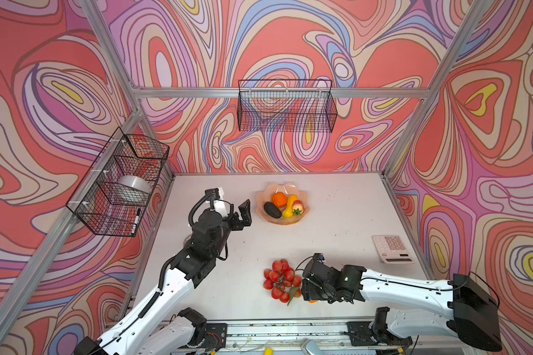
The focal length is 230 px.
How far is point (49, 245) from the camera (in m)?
0.552
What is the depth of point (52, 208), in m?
0.593
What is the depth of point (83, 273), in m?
0.686
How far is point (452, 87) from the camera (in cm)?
84.0
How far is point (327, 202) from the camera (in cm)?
111.7
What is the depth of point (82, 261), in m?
0.682
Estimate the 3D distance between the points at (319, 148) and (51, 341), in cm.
117.8
